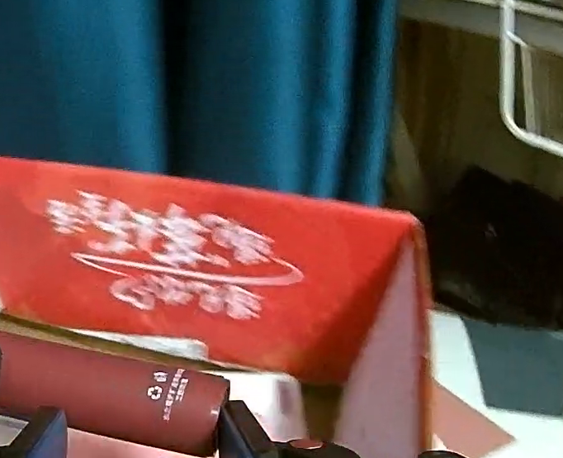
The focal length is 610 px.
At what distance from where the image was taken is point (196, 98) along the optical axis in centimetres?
45.5

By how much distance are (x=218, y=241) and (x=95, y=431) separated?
0.680 ft

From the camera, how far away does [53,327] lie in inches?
15.17

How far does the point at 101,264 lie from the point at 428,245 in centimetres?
56.1

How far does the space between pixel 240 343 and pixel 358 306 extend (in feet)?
0.245

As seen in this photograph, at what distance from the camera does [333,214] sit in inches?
12.80

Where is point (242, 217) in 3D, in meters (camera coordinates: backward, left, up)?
(-0.334, 0.021, 0.006)

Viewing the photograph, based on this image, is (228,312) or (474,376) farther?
(474,376)

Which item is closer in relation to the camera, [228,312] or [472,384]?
[228,312]

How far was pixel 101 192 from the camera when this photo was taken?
34.3 cm

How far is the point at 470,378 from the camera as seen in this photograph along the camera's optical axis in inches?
16.21

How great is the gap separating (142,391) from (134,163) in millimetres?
346

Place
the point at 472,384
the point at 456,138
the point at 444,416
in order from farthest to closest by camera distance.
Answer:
the point at 456,138
the point at 472,384
the point at 444,416

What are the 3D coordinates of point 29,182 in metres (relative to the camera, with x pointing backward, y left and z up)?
(-0.349, 0.151, 0.030)

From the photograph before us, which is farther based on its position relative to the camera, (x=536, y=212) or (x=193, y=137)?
(x=536, y=212)

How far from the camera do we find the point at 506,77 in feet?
1.474

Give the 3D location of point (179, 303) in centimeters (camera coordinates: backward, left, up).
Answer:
(-35.9, 6.0, -4.4)

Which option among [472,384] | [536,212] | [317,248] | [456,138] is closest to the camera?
[317,248]

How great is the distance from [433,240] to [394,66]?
1.261 feet

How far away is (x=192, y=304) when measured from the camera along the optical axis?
35.8 centimetres

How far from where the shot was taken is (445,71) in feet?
3.010

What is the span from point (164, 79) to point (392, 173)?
0.459m

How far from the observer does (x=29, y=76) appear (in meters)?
0.423
